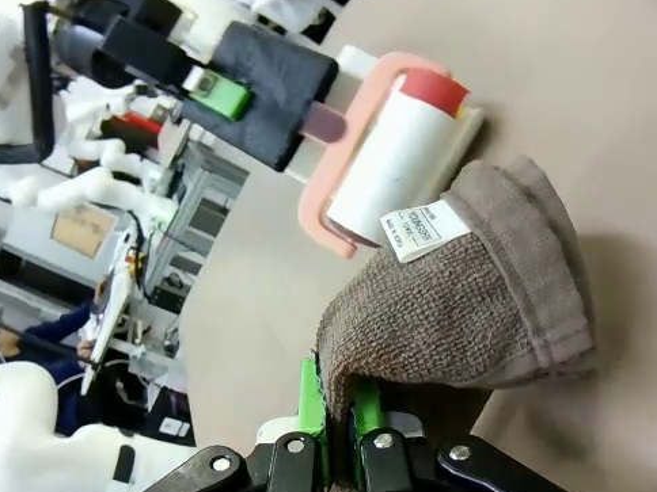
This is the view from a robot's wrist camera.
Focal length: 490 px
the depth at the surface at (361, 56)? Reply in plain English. About 341 millimeters.
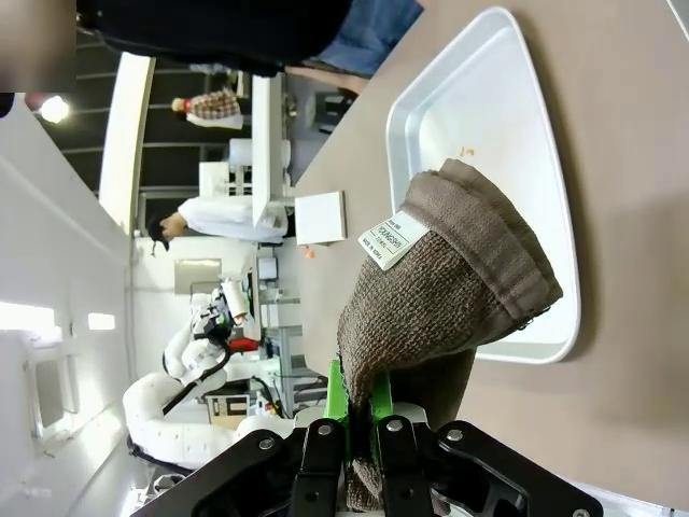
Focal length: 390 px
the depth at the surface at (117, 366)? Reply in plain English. About 4355 millimeters.
